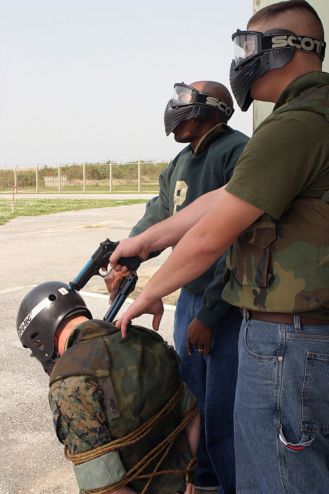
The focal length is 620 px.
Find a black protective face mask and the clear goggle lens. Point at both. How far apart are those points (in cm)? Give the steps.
Black protective face mask: at (265, 56), depth ≈ 145.3 cm
Clear goggle lens: at (244, 46), depth ≈ 149.9 cm
Offset in the image plane ≈ 5.8 cm
Depth offset = 149.9 − 145.3 = 4.6 cm
Distance = √(offset in the image plane² + depth offset²) = √(5.8² + 4.6²) = 7.4 cm
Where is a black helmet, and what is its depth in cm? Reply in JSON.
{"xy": [46, 318], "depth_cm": 197.5}
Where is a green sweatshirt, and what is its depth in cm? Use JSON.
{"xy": [185, 191], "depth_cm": 204.6}
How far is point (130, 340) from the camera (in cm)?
160.2
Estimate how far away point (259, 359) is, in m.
1.414
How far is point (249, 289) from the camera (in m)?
1.425
